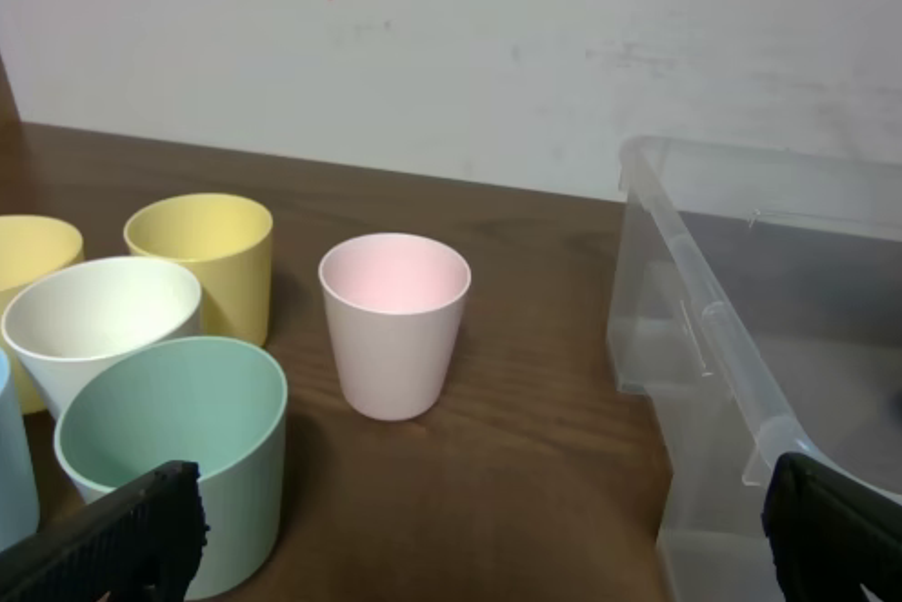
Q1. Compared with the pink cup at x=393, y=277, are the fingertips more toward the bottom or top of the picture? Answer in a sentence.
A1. The fingertips are nearer the bottom of the picture than the pink cup at x=393, y=277.

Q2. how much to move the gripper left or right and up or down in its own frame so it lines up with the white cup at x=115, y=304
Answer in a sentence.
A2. Move the gripper 178 mm left and 67 mm down.

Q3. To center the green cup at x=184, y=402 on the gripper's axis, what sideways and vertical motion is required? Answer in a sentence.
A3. Go 124 mm left and 87 mm down.

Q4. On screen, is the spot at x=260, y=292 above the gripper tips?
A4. Yes.

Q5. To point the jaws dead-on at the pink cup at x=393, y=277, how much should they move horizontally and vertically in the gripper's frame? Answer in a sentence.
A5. In the gripper's frame, pointing the fingers straight at the pink cup at x=393, y=277 calls for a shift of 46 mm left and 77 mm down.

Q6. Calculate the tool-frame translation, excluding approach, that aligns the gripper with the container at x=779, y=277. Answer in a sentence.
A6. The in-plane displacement from the gripper axis to the container at x=779, y=277 amounts to 208 mm right and 102 mm down.

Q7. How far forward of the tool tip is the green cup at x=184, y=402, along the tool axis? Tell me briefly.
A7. The green cup at x=184, y=402: 133 mm.

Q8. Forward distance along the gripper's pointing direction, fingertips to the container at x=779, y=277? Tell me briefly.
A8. Estimated 289 mm.

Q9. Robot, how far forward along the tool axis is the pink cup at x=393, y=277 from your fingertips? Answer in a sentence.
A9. That'd be 237 mm.

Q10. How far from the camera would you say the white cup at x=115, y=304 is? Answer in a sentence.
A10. It's 291 mm away.

